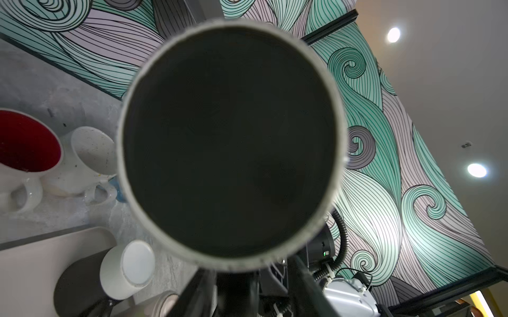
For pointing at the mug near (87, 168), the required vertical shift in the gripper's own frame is down.
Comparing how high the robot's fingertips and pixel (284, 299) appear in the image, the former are higher.
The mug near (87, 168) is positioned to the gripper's left.
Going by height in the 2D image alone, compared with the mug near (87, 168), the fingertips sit lower.
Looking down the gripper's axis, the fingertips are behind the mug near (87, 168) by 186 millimeters.
